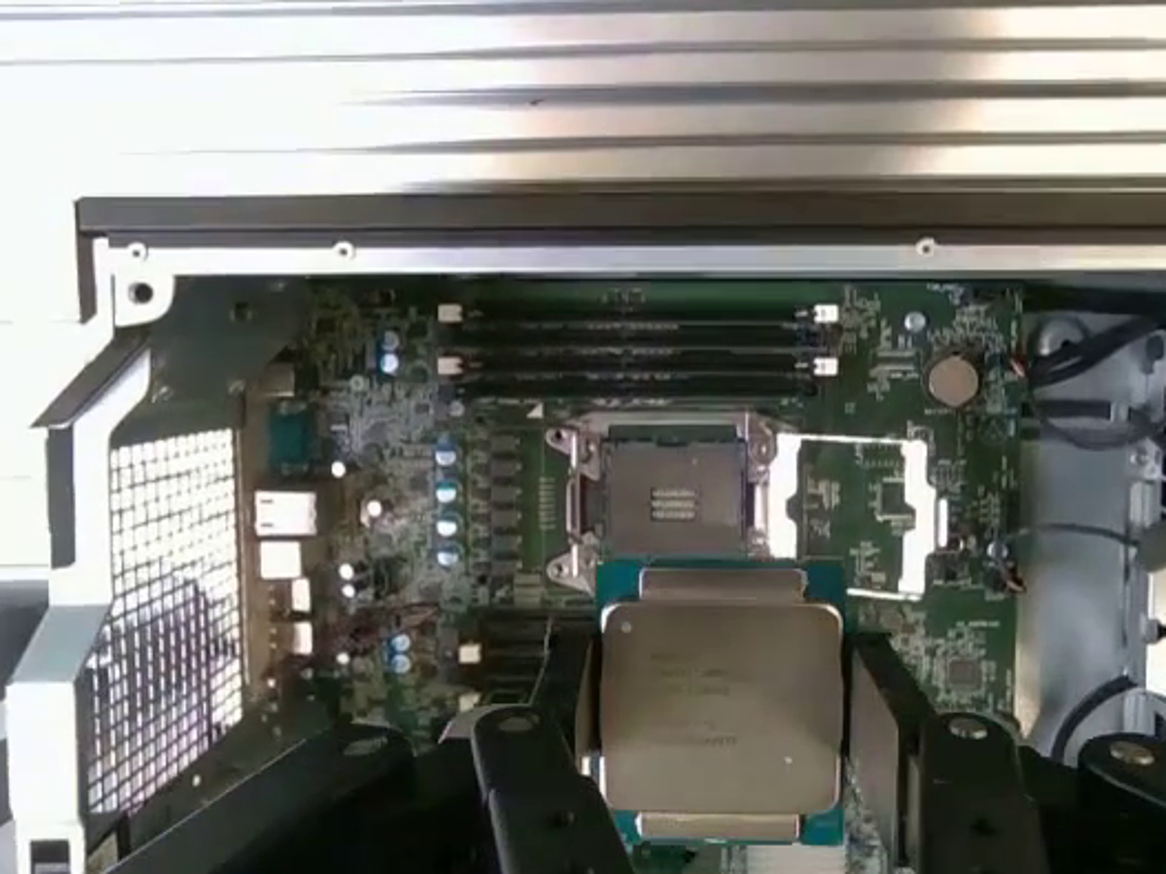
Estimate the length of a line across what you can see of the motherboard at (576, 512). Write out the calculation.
Actual size ~ 28.0 cm
Edge pixels: (321, 512), (1014, 512)
Size in pixels = 1014 - 321 = 693 px
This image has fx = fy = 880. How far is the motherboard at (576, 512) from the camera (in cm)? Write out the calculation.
Distance from the camera = focal length * actual size / size in pixels = 880 * 28.0 / 693 = 35.6 cm
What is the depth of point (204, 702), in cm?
29.8
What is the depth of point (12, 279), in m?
0.21
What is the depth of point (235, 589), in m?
0.32
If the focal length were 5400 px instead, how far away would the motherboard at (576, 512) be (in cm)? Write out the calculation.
Distance from the camera = focal length * actual size / size in pixels = 5400 * 28.0 / 693 = 218.2 cm
